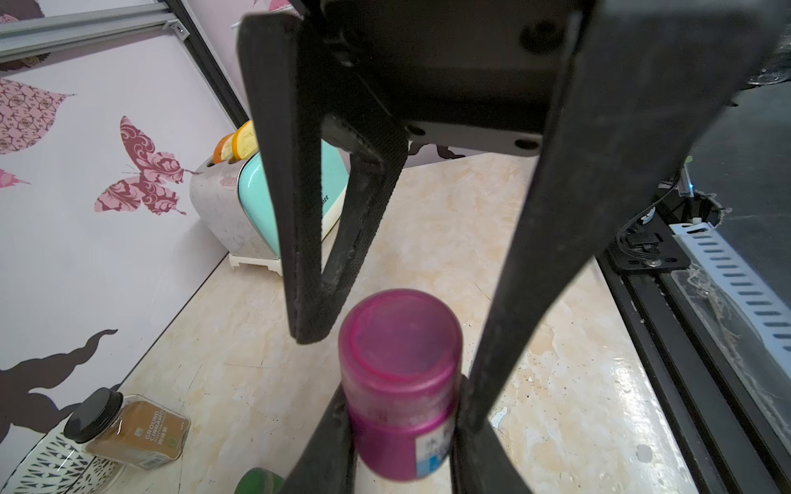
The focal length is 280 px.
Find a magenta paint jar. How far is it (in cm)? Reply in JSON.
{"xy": [399, 340], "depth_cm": 7.0}
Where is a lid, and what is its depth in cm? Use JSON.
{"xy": [94, 414], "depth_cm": 27.5}
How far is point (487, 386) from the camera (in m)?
0.063
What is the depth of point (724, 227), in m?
0.331
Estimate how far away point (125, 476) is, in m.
0.330
